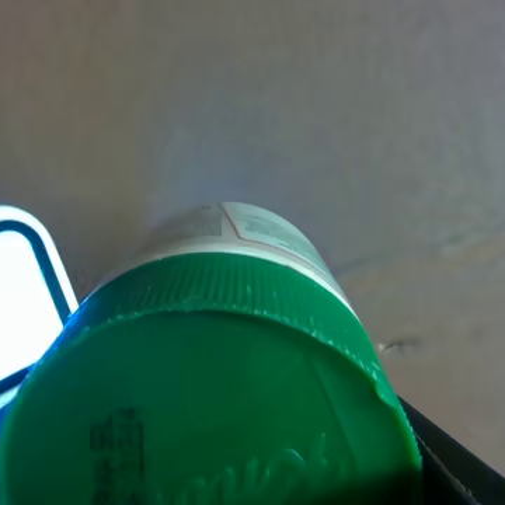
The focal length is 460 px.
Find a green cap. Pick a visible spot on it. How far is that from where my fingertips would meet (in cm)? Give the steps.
Where the fingertips would meet: pixel (219, 417), depth ≈ 9.5 cm
Green cap: pixel (206, 397), depth ≈ 6.3 cm
Ahead = object depth − fingertip depth = 6.3 − 9.5 = -3.2 cm
Right of the fingertips ≈ -0.2 cm
Down from the fingertips ≈ -1.5 cm
Straight-line distance = √(ahead² + right² + down²) = √((-3.2)² + (-0.2)² + (-1.5)²) = 3.5 cm
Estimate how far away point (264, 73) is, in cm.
23.0
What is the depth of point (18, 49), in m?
0.28
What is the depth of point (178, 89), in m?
0.25
